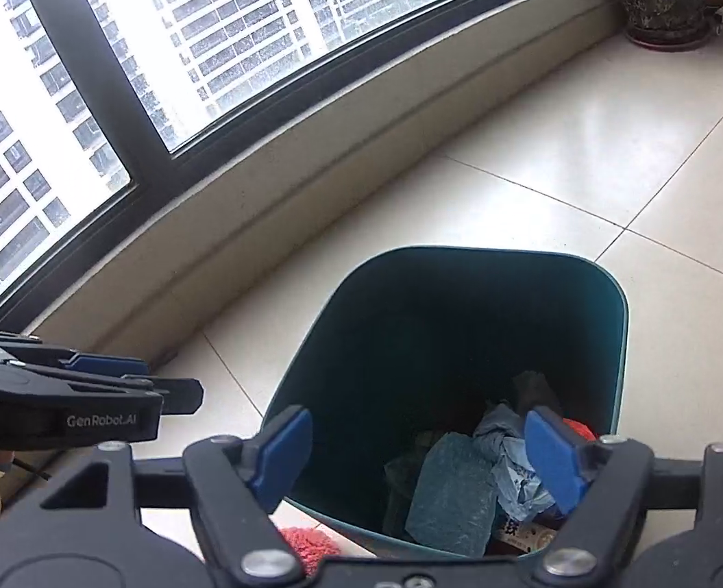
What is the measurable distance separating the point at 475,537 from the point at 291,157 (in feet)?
2.442

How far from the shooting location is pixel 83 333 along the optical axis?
2.675 feet

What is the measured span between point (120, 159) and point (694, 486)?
913 mm

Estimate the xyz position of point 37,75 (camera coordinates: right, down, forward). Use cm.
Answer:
(-56.2, -36.4, 67.7)

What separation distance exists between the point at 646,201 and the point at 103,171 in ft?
3.087

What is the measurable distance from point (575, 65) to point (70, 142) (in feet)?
3.885

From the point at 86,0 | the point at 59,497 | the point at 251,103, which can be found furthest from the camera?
the point at 251,103

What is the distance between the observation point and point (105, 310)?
2.708 ft

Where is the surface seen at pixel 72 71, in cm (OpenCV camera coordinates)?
(-48.9, -36.1, 68.8)

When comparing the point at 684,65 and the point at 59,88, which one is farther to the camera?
the point at 684,65

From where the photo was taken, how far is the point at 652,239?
2.127ft

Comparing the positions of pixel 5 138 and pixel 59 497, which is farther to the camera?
pixel 5 138

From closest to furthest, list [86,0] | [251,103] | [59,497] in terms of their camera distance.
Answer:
1. [59,497]
2. [86,0]
3. [251,103]

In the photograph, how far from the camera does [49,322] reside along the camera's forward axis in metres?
0.769

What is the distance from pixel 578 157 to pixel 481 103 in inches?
12.88

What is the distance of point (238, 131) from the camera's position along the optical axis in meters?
0.888

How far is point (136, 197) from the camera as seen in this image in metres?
0.833

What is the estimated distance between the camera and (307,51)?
959 mm

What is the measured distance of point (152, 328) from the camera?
2.913ft

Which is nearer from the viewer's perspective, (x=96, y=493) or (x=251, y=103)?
(x=96, y=493)

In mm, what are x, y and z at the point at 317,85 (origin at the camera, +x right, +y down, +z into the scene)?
(-92, -403, 933)

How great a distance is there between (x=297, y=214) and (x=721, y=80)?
1.051 metres

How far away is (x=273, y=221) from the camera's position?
3.110ft
